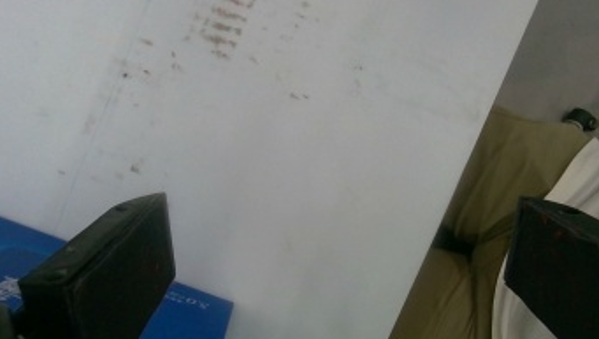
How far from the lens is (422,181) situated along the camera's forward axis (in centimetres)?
33.7

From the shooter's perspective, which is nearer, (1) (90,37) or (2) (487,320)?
(1) (90,37)

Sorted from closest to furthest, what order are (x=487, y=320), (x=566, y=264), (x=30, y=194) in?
(x=566, y=264) < (x=30, y=194) < (x=487, y=320)

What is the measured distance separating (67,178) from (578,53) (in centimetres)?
131.2

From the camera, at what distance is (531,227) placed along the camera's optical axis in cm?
8.5

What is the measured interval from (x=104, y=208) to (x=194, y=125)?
99mm

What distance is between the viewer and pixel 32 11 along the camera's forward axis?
305mm

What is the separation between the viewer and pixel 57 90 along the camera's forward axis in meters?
0.306

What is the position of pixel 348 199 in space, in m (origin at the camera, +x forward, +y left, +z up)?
(0.333, -0.043, -0.026)

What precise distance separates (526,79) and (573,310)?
3.946 ft

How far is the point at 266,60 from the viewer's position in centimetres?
32.6

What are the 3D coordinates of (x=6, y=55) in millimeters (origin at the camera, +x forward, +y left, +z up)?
(303, 231, 90)

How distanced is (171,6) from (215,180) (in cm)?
14.7

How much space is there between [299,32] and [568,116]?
1.071 meters

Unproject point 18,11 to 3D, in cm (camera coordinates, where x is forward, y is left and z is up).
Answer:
(30.4, 22.1, 12.4)

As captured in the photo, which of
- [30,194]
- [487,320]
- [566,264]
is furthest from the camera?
[487,320]

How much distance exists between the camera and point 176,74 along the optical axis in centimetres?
31.7

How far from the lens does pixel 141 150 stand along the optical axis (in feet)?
1.027

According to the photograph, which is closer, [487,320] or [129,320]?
[129,320]

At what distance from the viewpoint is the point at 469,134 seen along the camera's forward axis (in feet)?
1.114

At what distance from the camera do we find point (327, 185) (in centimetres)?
33.2

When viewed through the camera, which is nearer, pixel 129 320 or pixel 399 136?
pixel 129 320

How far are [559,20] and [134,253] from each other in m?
1.350
